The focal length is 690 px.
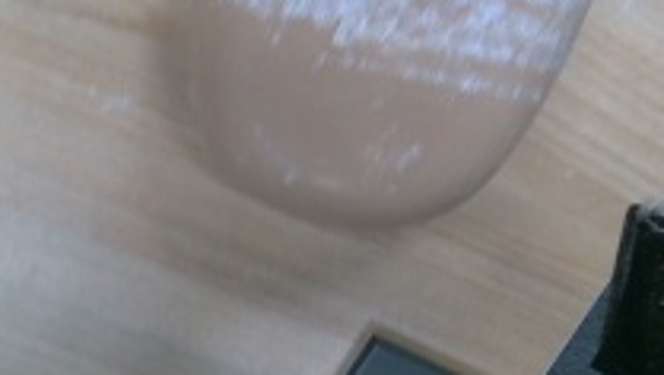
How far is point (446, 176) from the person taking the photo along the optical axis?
0.108m

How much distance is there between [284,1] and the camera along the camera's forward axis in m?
0.096

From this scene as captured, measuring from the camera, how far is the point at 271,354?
142mm

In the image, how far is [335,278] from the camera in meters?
0.138

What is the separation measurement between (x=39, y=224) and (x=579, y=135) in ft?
0.337

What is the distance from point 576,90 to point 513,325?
4.8 centimetres

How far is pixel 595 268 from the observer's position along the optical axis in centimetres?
14.6

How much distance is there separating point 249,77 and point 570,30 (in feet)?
0.149

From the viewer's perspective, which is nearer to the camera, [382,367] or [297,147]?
[297,147]

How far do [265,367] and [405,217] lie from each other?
0.051 metres

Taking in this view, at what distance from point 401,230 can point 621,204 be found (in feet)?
0.138

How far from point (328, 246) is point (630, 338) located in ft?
0.189

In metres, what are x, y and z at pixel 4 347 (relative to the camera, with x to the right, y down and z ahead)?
(-0.068, 0.033, 0.134)

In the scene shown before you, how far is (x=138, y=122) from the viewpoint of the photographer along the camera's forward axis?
0.404 ft

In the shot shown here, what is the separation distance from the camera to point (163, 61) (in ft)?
0.395

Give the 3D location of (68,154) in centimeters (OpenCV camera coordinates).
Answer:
(-4.9, -0.6, 12.3)

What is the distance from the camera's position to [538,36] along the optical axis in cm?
10.2

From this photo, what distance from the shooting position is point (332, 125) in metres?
0.103

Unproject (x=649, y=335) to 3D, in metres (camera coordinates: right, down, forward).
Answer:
(0.038, 0.018, 0.090)

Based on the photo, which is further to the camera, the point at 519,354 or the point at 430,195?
the point at 519,354
